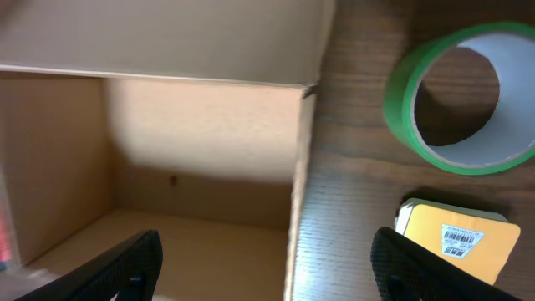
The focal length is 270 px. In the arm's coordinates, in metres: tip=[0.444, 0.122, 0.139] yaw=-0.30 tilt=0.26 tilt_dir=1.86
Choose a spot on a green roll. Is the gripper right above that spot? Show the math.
Green roll: pixel (496, 149)
Spot straight below the gripper: (291, 154)
Error right in the picture ≈ 0.138 m
Error up in the picture ≈ 0.017 m
Picture right, in the arm's axes = (cos(yaw), sin(yaw)) = (cos(-0.30), sin(-0.30)) = (0.955, -0.296)
Picture up, in the arm's axes = (-sin(yaw), cos(yaw)) = (0.296, 0.955)
Move = error right · picture right + error up · picture up = 0.138 · (0.955, -0.296) + 0.017 · (0.296, 0.955) = (0.137, -0.025) m
New position = tip + move = (0.444, 0.122) + (0.137, -0.025) = (0.581, 0.097) m
Distance to move = √(0.137² + (-0.025)²) = 0.139 m
Lined up (within 0.02 m)? 0.139 ≥ 0.02, so no
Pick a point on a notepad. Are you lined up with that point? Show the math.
Notepad: pixel (471, 237)
Spot straight below the gripper: (291, 154)
Error right in the picture ≈ 0.143 m
Error up in the picture ≈ -0.057 m
Picture right, in the arm's axes = (cos(yaw), sin(yaw)) = (cos(-0.30), sin(-0.30)) = (0.955, -0.296)
Picture up, in the arm's axes = (-sin(yaw), cos(yaw)) = (0.296, 0.955)
Move = error right · picture right + error up · picture up = 0.143 · (0.955, -0.296) + (-0.057) · (0.296, 0.955) = (0.120, -0.097) m
New position = tip + move = (0.444, 0.122) + (0.120, -0.097) = (0.564, 0.025) m
Distance to move = √(0.120² + (-0.097)²) = 0.154 m
Lined up (within 0.02 m)? 0.154 ≥ 0.02, so no
